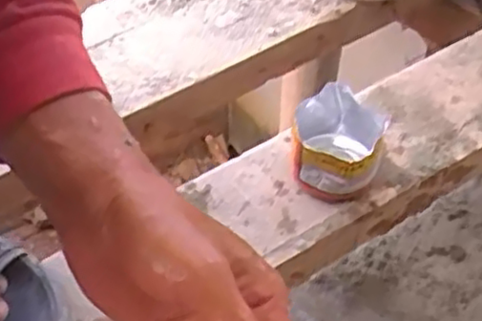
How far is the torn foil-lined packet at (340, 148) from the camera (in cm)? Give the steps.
Endpoints: (336, 81), (336, 201)
Real size ≈ 9.0 cm
Size in the image = 201 − 81 = 120 px
Focal length ≈ 690 px
Depth = focal length × real size ÷ size in the image = 690 × 9.0 ÷ 120 = 51.8 cm
